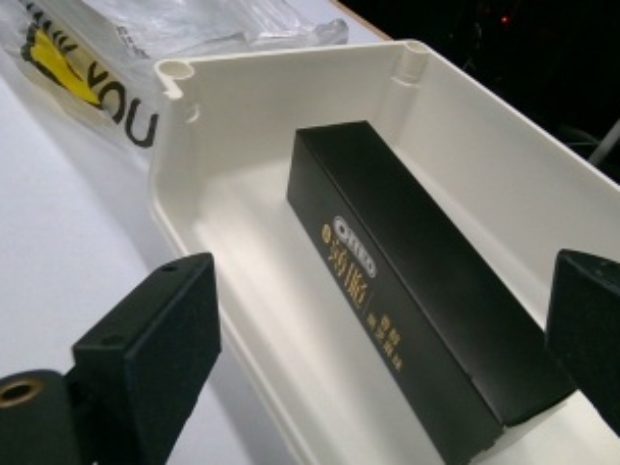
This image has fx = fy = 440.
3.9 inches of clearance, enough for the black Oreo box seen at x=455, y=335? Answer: yes
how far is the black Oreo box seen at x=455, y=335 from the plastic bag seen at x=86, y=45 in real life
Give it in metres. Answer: 0.280 metres
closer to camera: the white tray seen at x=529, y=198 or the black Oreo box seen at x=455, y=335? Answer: the black Oreo box
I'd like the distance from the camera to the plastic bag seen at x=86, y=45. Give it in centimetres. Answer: 27.6 centimetres
